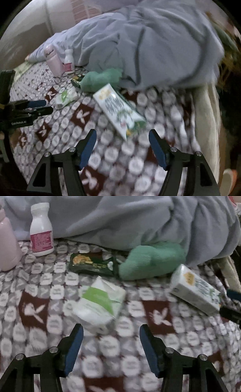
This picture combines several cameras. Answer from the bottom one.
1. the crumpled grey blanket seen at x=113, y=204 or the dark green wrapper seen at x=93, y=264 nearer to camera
The crumpled grey blanket
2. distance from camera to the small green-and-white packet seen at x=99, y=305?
0.156 meters
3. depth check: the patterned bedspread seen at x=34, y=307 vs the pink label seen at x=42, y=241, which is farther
The pink label
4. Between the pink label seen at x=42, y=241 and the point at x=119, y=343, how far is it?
0.225 meters
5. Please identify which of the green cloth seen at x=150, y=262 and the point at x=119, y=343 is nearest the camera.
The point at x=119, y=343
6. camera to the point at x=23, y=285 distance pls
0.152 meters
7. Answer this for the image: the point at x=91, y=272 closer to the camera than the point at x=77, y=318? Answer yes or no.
No
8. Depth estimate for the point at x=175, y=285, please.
0.186 meters
